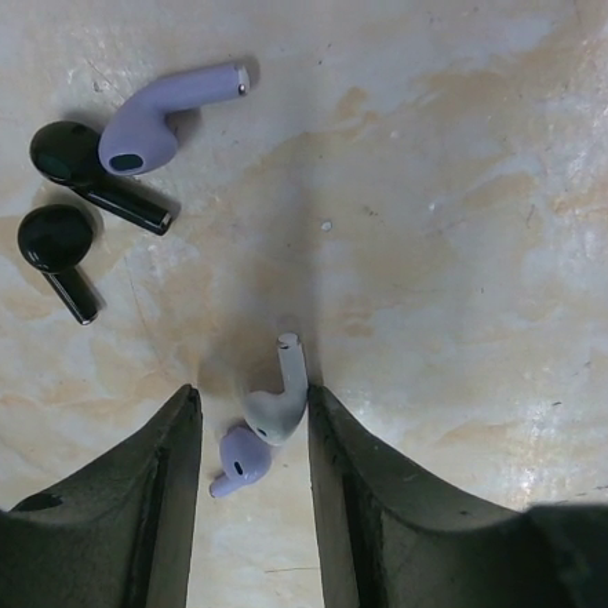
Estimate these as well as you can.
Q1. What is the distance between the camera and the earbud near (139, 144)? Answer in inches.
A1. approximately 4.0 inches

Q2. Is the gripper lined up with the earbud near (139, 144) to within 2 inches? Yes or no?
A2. no

